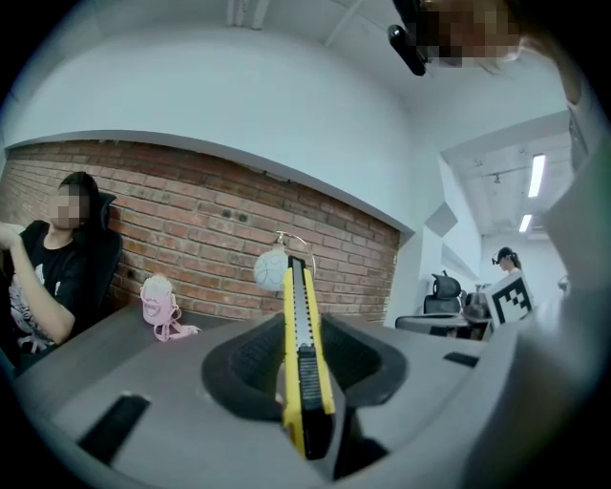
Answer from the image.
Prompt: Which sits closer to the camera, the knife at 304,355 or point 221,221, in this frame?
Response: knife at 304,355

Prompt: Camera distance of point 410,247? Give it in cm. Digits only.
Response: 89.0

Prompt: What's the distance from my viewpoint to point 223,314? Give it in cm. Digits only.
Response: 53.1

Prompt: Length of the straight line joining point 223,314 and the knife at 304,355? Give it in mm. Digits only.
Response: 594

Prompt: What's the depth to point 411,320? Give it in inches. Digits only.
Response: 6.3

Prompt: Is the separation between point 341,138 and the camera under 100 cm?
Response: Yes

